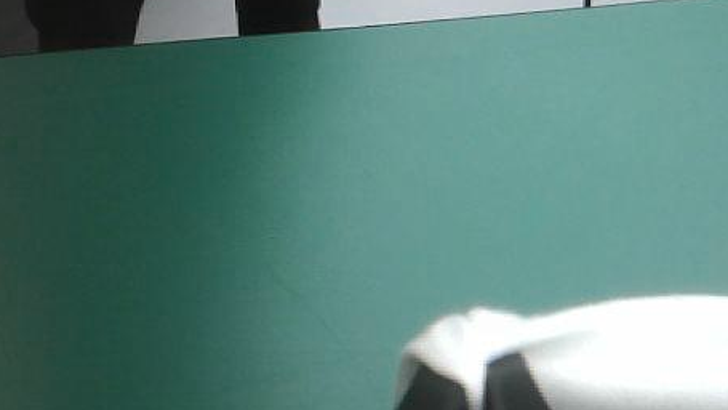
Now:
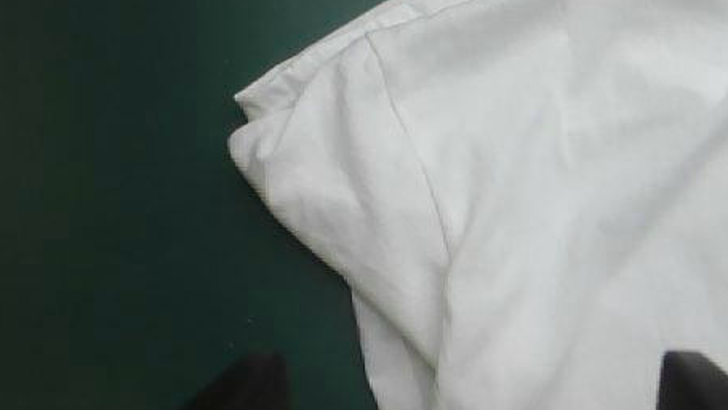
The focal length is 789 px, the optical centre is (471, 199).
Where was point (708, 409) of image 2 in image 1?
on the gripper
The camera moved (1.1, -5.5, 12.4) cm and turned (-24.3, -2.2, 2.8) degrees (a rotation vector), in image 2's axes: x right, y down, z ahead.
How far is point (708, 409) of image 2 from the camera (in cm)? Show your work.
Same point in image 1: it moves with the camera, so can't triangulate
Depth by eye ≈ 9.7 cm
